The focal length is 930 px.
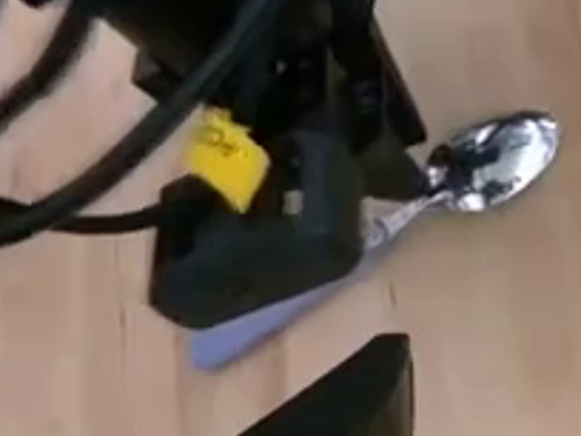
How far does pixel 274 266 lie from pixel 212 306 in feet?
0.074

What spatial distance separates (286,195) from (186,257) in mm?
27

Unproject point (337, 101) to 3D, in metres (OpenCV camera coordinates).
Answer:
(0.013, -0.032, 0.253)

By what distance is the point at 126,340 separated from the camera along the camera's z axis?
1.321 ft

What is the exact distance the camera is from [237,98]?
0.780 feet

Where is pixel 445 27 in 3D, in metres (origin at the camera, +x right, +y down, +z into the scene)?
(0.061, -0.076, 0.361)

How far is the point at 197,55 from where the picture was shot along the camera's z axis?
0.251 m

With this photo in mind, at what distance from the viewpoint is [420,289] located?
0.334 meters

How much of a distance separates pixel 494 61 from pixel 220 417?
0.171 meters

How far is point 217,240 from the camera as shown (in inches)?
8.60

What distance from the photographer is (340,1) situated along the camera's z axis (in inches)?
9.95

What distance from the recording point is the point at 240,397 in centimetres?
36.4

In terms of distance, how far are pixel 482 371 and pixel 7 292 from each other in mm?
233

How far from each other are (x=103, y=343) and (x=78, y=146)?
97 millimetres

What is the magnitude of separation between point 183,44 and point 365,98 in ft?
0.171

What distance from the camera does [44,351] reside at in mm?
426

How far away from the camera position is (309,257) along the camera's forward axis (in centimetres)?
21.3

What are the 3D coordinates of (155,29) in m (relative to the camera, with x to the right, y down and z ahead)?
(-0.032, -0.047, 0.244)
